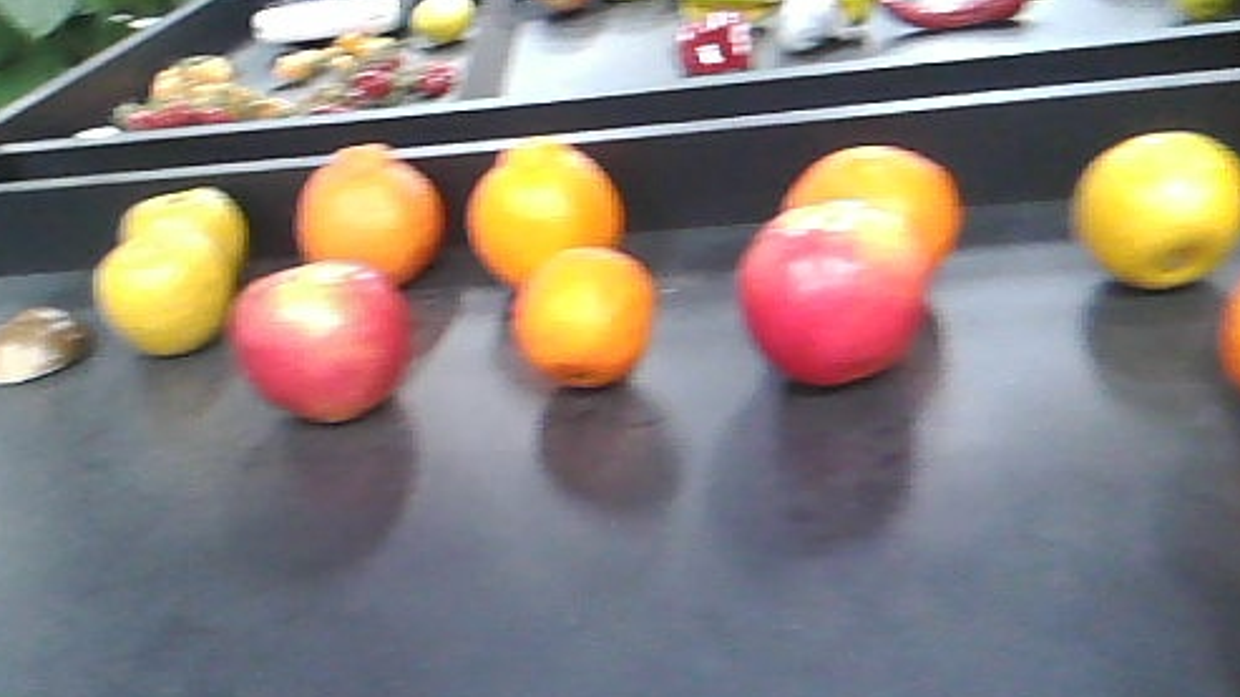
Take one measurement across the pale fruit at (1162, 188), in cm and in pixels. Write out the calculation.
Actual span ≈ 8.3 cm
Opposite edges: (1162, 132), (1162, 288)
Span in the image = 288 - 132 = 156 px
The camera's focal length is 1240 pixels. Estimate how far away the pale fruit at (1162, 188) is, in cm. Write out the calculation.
Depth = focal length × actual span / span in the image = 1240 × 8.3 / 156 = 66.0 cm
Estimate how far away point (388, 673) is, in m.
0.517
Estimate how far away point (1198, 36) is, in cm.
86.3
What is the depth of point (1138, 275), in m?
0.689
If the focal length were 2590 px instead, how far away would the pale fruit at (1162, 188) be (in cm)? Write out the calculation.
Depth = focal length × actual span / span in the image = 2590 × 8.3 / 156 = 137.8 cm
